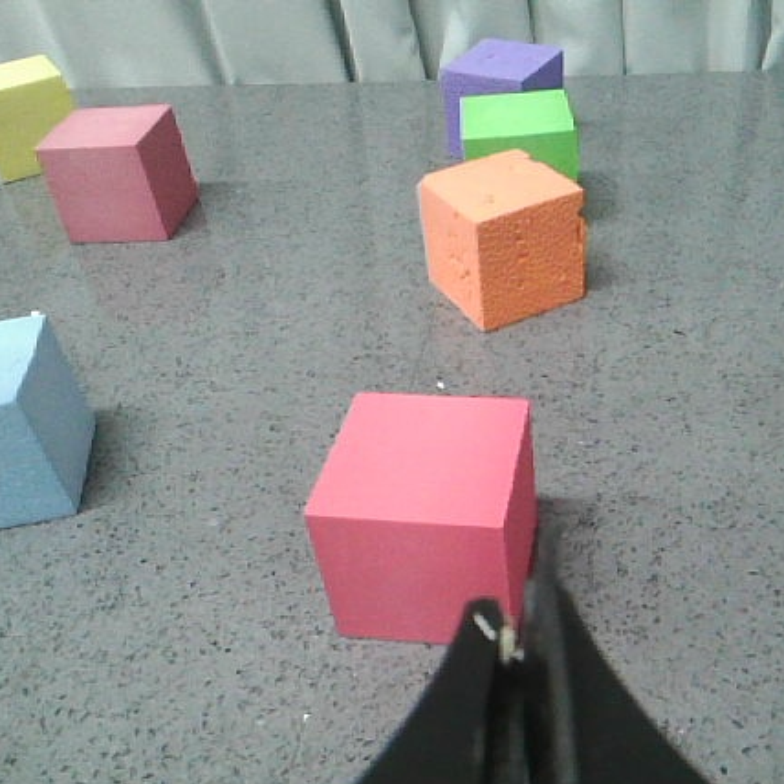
Prompt: I'd like the distance from the camera to the purple cube located at column 499, row 65. (in centimetres) A rough figure will do.
Response: 57 cm

Prompt: How wide is the notched block located at column 502, row 224 from the gripper's point of view, in centimetres? A rough figure will do.
Response: 8 cm

Prompt: Which has the larger distance to the camera, the pink cube located at column 422, row 511 or the notched block located at column 502, row 224?
Response: the notched block

